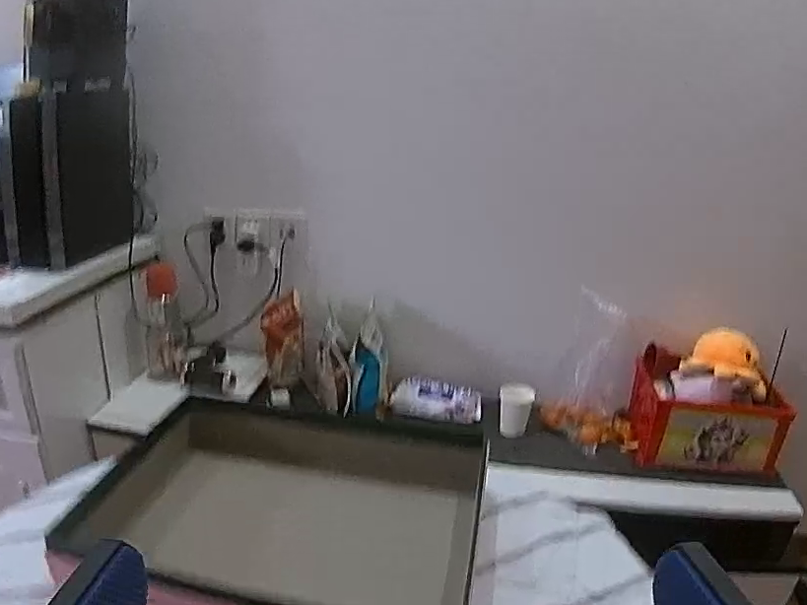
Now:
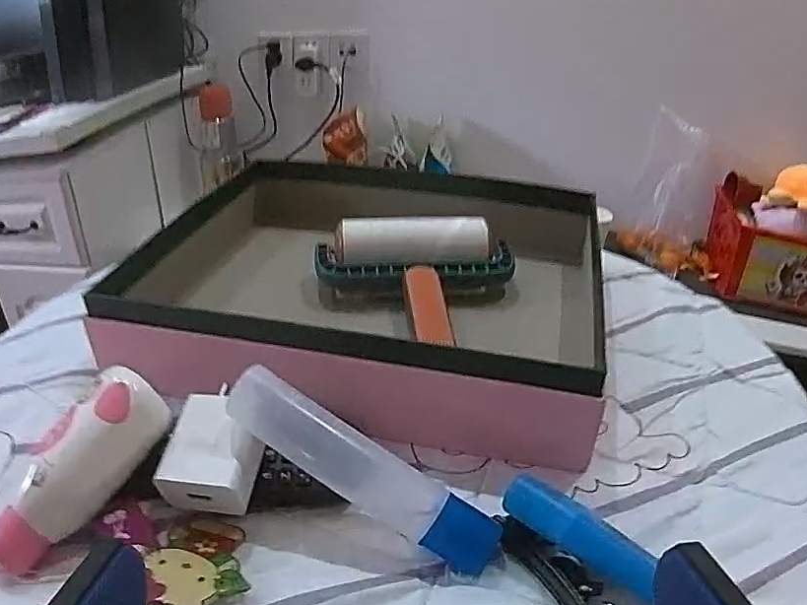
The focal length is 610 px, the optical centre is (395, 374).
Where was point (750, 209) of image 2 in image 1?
[668, 379]
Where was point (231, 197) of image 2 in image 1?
[167, 428]
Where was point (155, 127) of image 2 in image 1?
[104, 299]
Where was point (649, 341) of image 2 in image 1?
[527, 572]
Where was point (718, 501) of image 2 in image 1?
out of view
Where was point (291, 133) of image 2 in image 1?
[231, 310]
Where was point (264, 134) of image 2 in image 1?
[206, 310]
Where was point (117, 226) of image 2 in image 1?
[66, 393]
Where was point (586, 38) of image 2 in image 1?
[511, 222]
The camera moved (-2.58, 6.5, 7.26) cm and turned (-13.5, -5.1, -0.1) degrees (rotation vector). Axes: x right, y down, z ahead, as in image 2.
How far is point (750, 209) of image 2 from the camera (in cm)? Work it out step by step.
Same point in image 1: (668, 379)
Lens distortion: too large to triangulate
Depth by eye ~ 100.9 cm
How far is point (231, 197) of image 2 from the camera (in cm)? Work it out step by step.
Same point in image 1: (167, 428)
Lens distortion: too large to triangulate
Depth by eye ~ 44.6 cm
